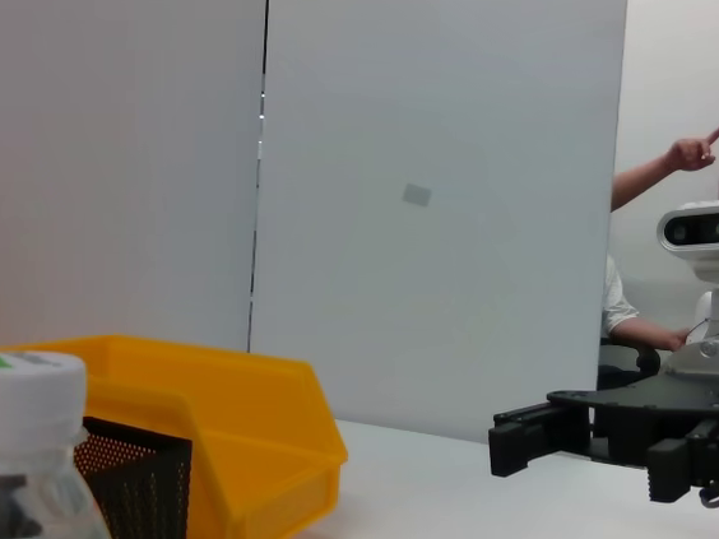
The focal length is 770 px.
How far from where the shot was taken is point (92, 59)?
2.133 feet

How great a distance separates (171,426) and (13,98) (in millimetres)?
305

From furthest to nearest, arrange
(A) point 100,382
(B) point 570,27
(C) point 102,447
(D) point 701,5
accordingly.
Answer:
(D) point 701,5, (B) point 570,27, (A) point 100,382, (C) point 102,447

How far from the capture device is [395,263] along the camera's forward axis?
858 millimetres

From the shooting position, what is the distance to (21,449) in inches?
6.78

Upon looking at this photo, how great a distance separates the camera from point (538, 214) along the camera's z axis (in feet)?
2.65

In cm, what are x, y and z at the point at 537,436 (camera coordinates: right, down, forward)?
(7.8, 7.4, 34.4)

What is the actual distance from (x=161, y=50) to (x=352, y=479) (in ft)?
1.41

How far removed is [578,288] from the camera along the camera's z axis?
80.0 cm

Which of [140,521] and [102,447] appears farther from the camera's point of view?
[102,447]

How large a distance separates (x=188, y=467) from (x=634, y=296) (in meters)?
2.18

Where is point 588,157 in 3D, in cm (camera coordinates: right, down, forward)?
(23.1, -11.3, 79.2)

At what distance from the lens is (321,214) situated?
2.894 feet

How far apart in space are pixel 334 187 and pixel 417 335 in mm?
191

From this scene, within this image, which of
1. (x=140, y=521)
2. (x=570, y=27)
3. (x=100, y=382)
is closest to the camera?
(x=140, y=521)

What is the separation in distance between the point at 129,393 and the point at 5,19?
0.31m

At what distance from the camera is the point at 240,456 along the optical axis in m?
0.54

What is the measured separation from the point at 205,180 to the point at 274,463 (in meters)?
0.38

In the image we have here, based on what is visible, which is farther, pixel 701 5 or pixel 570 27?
pixel 701 5

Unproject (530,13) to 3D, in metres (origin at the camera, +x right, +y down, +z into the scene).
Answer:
(0.174, -0.261, 0.801)

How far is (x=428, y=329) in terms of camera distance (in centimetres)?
84.9

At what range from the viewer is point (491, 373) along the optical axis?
0.83 metres

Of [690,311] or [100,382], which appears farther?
[690,311]
